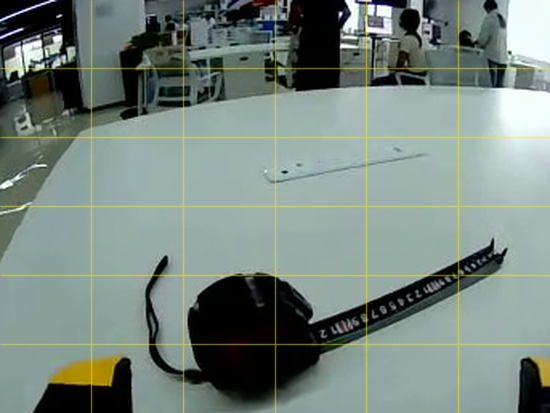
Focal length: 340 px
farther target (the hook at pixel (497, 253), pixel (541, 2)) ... pixel (541, 2)
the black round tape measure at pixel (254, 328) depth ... 199 millimeters
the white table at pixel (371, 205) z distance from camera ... 445 millimeters
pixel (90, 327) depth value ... 287 millimeters
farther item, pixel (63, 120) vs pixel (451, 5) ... pixel (451, 5)
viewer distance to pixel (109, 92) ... 4666 millimeters
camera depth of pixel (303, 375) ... 239 millimeters
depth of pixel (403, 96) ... 1027 millimeters
